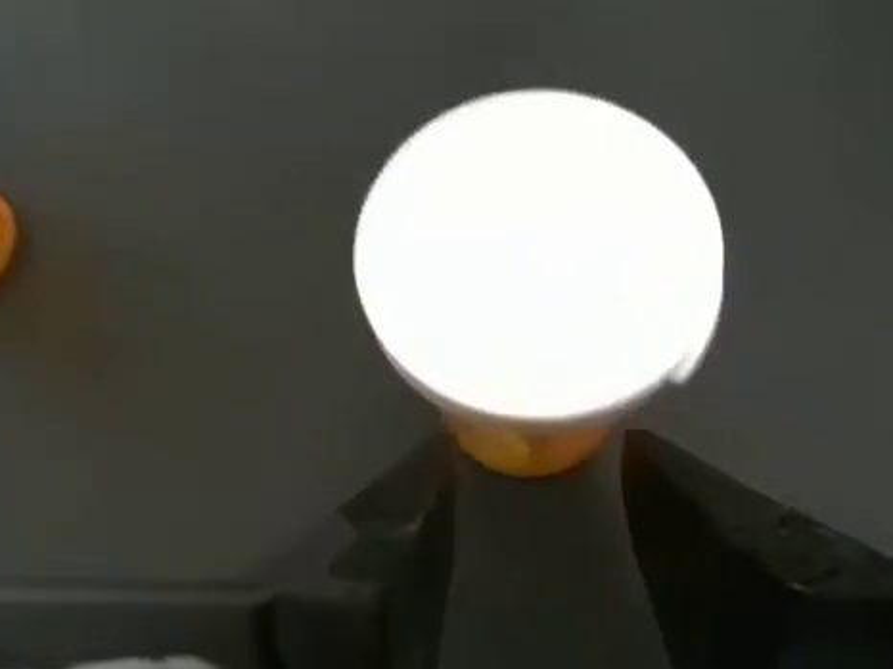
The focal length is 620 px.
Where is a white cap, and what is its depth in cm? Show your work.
Location: (537, 259)
Opposite edges: (355, 256), (721, 256)
Apparent span = 721 - 355 = 366 px
True span ≈ 4.5 cm
Distance = focal length × true span / apparent span = 620 × 4.5 / 366 = 7.6 cm
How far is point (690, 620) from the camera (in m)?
0.079
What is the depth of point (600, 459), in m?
0.136
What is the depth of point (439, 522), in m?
0.083
